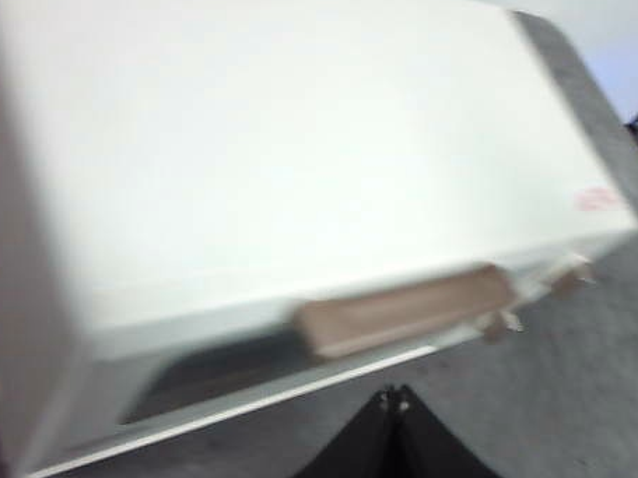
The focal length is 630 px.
(1) how far r the fingers from the door handle at [402, 312]
Report lengths in cm.
Solution: Estimated at 15.9 cm.
